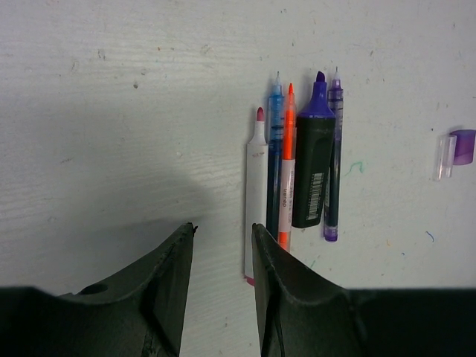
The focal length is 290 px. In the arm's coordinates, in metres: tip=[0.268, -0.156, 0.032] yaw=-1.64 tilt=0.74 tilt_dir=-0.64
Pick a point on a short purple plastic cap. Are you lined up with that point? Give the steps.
Short purple plastic cap: at (462, 146)
Where the gripper would land if lowered straight down: (209, 214)
Gap right in the image ~ 0.250 m
Gap up in the image ~ 0.030 m
Image right, in the arm's axes = (cos(yaw), sin(yaw)) = (cos(-1.64), sin(-1.64)) = (-0.069, -0.998)
Image up, in the arm's axes = (-sin(yaw), cos(yaw)) = (0.998, -0.069)
Move = gap right * image right + gap up * image up = 0.250 * (-0.069, -0.998) + 0.030 * (0.998, -0.069) = (0.013, -0.252) m
Goal = tip + move = (0.268, -0.156) + (0.013, -0.252) = (0.281, -0.408) m
Length of the move = sqrt(0.013**2 + (-0.252)**2) = 0.252 m
Lined up (within 0.02 m)? 0.252 >= 0.02, so no
